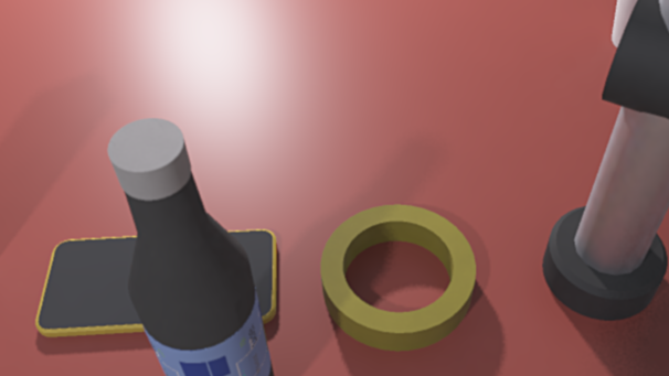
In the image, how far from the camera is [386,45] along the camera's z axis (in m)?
0.700

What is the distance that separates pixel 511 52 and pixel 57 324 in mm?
449

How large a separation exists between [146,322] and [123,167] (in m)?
0.101

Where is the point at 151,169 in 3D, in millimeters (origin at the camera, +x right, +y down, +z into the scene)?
(-71, -7, 295)

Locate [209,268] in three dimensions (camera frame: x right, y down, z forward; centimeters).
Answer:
(-5.7, 3.7, 34.5)

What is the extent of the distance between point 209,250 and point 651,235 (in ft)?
0.920

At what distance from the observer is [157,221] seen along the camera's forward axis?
1.041 ft

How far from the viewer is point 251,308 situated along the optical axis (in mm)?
383

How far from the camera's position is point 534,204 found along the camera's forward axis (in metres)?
0.570

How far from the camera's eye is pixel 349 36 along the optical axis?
71.0 cm

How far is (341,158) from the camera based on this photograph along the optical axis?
1.999ft

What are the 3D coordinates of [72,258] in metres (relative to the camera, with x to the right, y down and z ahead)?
(-0.187, 0.051, 0.544)

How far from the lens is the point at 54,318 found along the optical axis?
51.2 centimetres

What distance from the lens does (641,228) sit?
17.61 inches

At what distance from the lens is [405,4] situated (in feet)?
2.428

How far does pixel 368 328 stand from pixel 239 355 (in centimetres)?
11.3
